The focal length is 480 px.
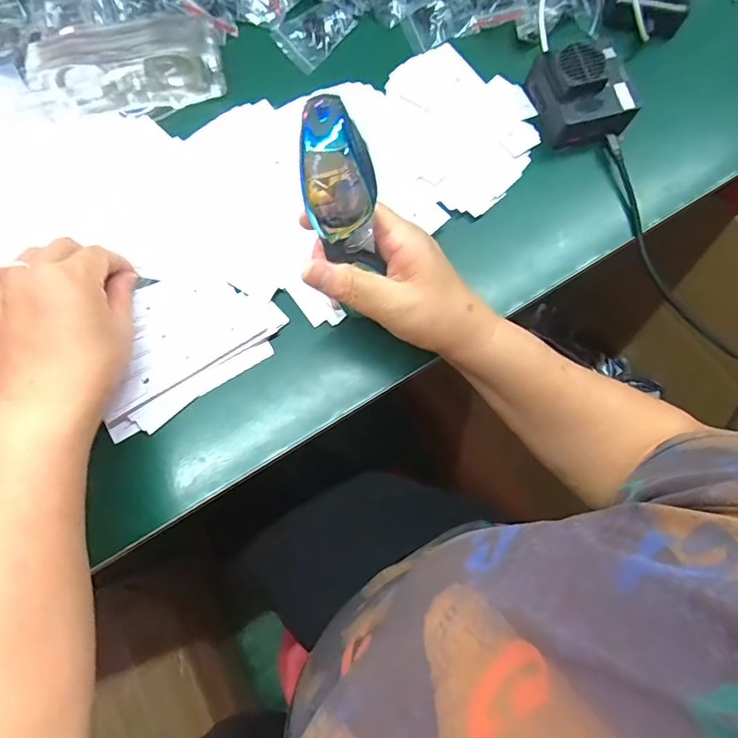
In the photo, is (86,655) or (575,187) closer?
(86,655)

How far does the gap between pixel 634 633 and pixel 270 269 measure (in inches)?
12.86

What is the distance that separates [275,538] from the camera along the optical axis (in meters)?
0.584

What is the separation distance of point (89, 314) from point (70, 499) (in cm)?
11.5

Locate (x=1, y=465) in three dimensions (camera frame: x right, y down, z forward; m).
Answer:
(-0.201, 0.053, 0.260)

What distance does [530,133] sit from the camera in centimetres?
42.7

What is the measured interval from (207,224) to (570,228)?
31.4 centimetres

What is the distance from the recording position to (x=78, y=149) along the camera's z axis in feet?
1.383

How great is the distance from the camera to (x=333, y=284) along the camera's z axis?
0.957 feet

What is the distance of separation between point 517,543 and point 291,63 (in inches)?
17.80

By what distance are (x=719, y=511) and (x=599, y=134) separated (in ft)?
1.143

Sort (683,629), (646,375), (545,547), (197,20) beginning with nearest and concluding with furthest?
(683,629)
(545,547)
(197,20)
(646,375)

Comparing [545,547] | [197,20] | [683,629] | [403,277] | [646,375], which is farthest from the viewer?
[646,375]

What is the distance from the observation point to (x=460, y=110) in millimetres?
429

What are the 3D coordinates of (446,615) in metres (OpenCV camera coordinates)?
(0.041, 0.132, 0.254)

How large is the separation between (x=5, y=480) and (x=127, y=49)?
375 millimetres

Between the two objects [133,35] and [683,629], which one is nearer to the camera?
[683,629]

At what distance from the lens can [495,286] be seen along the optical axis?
39.4 centimetres

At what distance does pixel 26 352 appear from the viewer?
0.934 feet

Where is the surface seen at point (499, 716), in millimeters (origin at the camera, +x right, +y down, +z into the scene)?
(56, 149, 204)

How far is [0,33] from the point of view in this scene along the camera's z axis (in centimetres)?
43.5

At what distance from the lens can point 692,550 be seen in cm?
19.7

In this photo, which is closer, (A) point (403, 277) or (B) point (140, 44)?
(A) point (403, 277)
